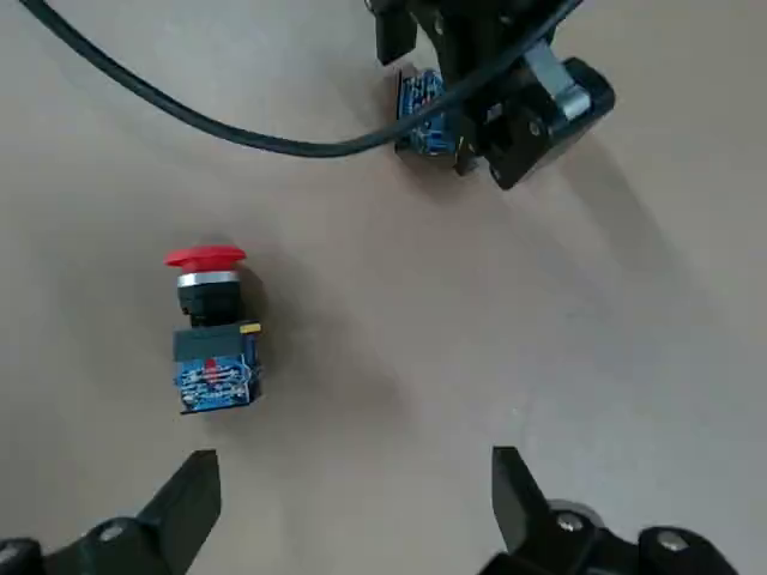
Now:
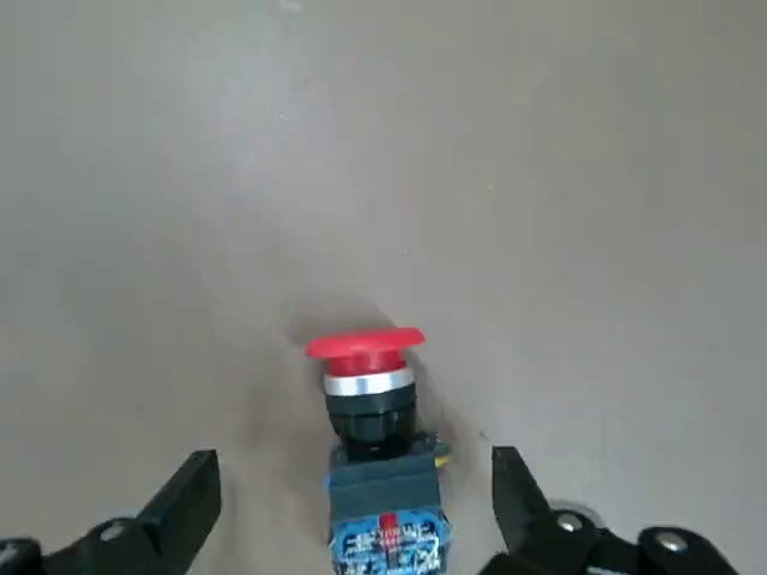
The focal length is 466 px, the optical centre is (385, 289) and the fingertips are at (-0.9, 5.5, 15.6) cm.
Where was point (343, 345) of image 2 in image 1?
[185, 255]
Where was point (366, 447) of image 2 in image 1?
[196, 317]
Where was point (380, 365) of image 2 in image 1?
[209, 268]
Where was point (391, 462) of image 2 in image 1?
[213, 327]
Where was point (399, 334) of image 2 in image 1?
[225, 250]
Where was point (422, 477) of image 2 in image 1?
[233, 337]
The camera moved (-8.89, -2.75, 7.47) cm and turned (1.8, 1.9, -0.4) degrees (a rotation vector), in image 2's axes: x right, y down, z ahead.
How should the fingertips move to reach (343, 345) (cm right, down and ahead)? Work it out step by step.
In image 1: (185, 255)
Lens distortion: small
Without the rotation = (185, 255) rotated by (-1.8, -1.9, 0.4) degrees = (167, 268)
Shift in x = 167 - 343 = -176 px
Pixels from centre = 167 - 385 = -218 px
Depth = (focal length * move right - pixels from centre * move ahead) / shift = (466 * (-8.89) - (-218) * 7.47) / (-176) = (-4142.74 - (-1628.46)) / (-176) = -2514.28 / (-176) = 14.3 cm
Right of the camera = (x - centre x) * depth / focal length = (343 - 385) * 14.3 / 466 = -1.3 cm
Down from the camera = (y - centre y) * depth / focal length = (345 - 289) * 14.3 / 466 = 1.7 cm
From the fingertips = (right, down, depth) - fingertips = (-1.3, 1.7, 14.3) - (-0.9, 5.5, 15.6) = (-0.4, -3.8, -1.3) cm
Is that point where the fingertips would close? no
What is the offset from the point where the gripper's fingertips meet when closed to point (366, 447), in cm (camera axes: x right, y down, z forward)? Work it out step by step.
In image 1: (196, 317)
Lens distortion: small
Without the rotation = (196, 317) rotated by (-1.8, -1.9, 0.4) degrees = (177, 331)
Shift in x = 177 - 366 = -189 px
Pixels from centre = 177 - 385 = -208 px
Depth = (focal length * move right - pixels from centre * move ahead) / shift = (466 * (-8.89) - (-208) * 7.47) / (-189) = (-4142.74 - (-1553.76)) / (-189) = -2588.98 / (-189) = 13.7 cm
Right of the camera = (x - centre x) * depth / focal length = (366 - 385) * 13.7 / 466 = -0.6 cm
Down from the camera = (y - centre y) * depth / focal length = (447 - 289) * 13.7 / 466 = 4.6 cm
From the fingertips = (right, down, depth) - fingertips = (-0.6, 4.6, 13.7) - (-0.9, 5.5, 15.6) = (0.3, -0.9, -1.9) cm
Is that point where the fingertips would close? yes
